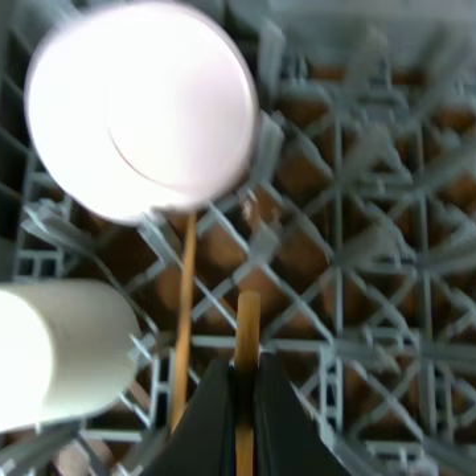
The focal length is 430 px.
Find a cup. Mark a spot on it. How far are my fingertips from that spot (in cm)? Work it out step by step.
Where the fingertips would meet: pixel (234, 393), depth ≈ 9.5 cm
Cup: pixel (29, 364), depth ≈ 16.6 cm
Forward = object depth - fingertip depth = 16.6 - 9.5 = 7.1 cm
Right of the fingertips ≈ -8.0 cm
Down from the fingertips ≈ 1.5 cm
Straight-line distance = √(forward² + right² + down²) = √(7.1² + (-8.0)² + 1.5²) = 10.8 cm
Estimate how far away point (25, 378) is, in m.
0.165
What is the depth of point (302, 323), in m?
0.263
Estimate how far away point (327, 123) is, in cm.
28.8
